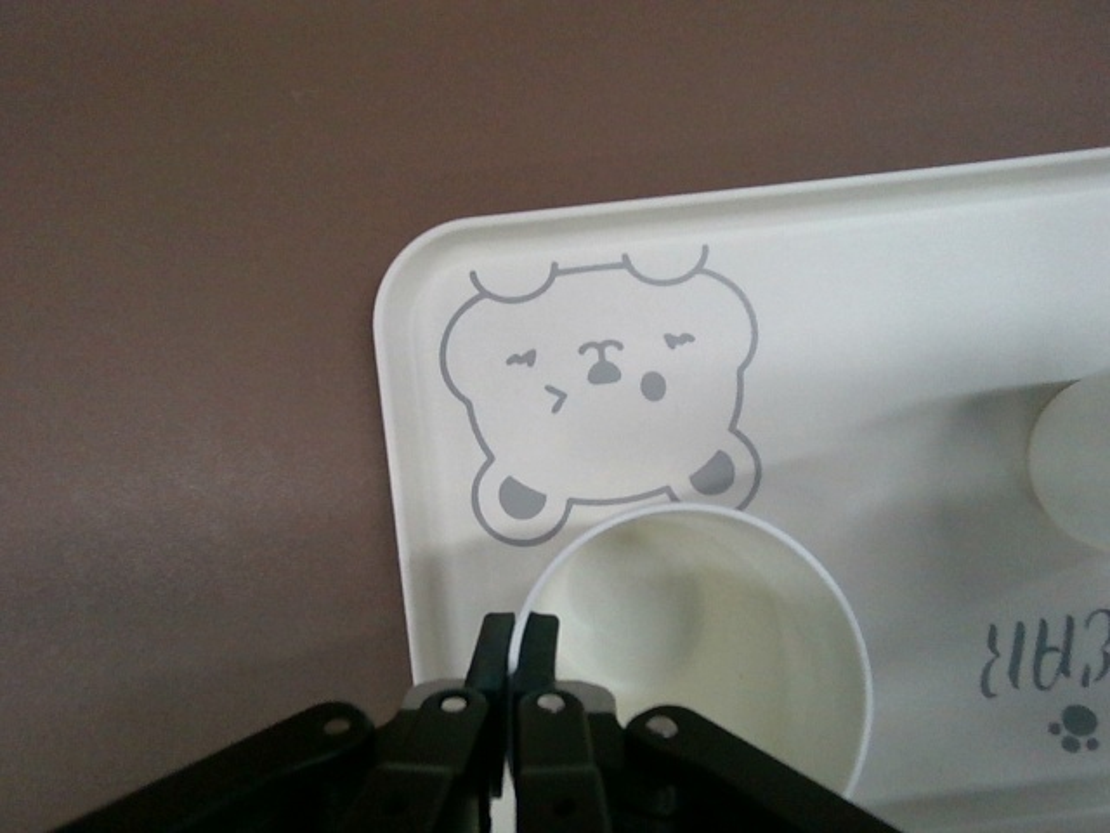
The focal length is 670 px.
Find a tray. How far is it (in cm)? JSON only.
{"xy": [835, 356], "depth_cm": 22.0}
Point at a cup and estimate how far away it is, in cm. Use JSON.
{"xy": [691, 606], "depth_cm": 21.0}
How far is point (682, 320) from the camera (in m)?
0.220
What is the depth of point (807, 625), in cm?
16.5
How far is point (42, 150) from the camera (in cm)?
22.2
